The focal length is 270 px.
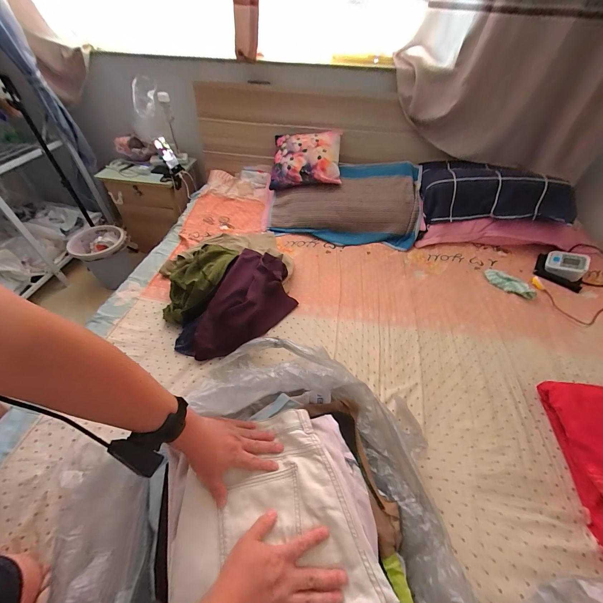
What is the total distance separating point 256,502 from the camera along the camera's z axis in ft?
1.55

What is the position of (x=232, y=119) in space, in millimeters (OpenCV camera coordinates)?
(-380, -1003, 1514)

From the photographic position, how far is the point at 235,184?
147.7cm

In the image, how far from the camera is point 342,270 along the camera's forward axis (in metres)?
1.05

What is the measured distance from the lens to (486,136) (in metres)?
1.28

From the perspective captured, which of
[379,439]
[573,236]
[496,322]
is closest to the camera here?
[379,439]

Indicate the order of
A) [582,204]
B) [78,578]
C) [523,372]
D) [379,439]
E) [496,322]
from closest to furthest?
[78,578] < [379,439] < [523,372] < [496,322] < [582,204]

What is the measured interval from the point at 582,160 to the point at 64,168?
2.39 meters

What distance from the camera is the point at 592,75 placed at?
970 mm

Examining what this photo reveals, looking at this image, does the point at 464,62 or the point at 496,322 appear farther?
the point at 464,62

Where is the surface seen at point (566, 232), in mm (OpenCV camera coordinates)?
(1010, -263, 1048)

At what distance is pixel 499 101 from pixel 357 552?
1592 mm

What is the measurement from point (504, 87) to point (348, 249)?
2.896 feet

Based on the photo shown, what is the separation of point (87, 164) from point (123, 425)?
1618mm

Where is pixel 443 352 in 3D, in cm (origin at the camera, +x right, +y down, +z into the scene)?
(40.8, 14.8, 79.0)

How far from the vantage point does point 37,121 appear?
1.17 metres

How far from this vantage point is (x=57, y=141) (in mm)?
1264

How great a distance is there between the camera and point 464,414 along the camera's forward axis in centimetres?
67.9

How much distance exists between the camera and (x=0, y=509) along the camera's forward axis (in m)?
0.53

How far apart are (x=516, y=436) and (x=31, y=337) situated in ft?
2.93

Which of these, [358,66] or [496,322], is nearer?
[496,322]

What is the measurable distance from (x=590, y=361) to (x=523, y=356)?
0.18 m

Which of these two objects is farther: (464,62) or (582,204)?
(582,204)
